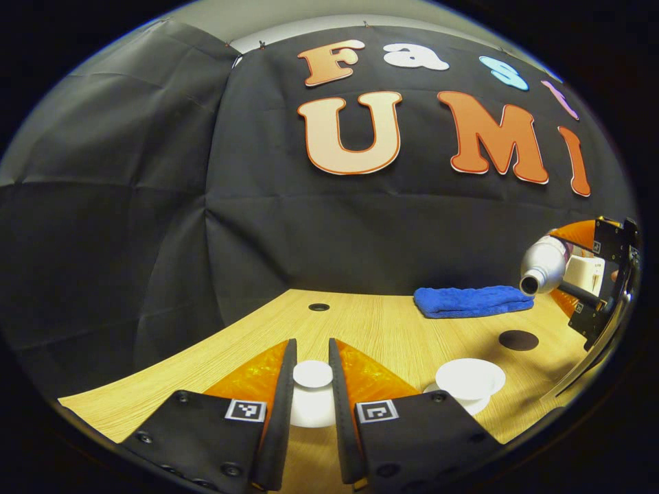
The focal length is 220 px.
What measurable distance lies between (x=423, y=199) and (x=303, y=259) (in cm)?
44.4

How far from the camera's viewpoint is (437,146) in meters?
0.531

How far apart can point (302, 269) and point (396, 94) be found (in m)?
0.755

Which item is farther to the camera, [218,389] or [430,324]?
[430,324]

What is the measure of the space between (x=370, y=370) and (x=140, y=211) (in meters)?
0.593

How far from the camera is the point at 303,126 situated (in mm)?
636

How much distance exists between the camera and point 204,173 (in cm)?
61.7

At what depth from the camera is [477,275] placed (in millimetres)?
584

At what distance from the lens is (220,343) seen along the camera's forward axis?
339 mm

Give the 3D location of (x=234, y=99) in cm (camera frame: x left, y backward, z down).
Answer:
(35.5, -62.2, -67.5)

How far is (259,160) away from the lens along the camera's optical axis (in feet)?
2.222

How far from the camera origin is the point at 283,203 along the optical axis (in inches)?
27.65

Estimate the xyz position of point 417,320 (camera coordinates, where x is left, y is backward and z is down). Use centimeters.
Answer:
(-22.5, -49.6, 20.8)

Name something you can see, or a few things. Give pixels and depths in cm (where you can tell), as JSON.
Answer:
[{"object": "folded blue towel", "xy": [472, 301], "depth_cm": 50.6}, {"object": "white teacup", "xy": [470, 379]}, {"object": "table", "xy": [376, 322], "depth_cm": 50.2}, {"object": "dark round coaster", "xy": [519, 339]}, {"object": "white lid", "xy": [312, 395], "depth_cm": 8.3}]

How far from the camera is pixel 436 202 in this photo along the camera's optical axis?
1.897 ft

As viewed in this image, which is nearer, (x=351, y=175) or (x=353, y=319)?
(x=353, y=319)

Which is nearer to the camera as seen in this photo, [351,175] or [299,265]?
[351,175]

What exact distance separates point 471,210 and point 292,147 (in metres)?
0.606
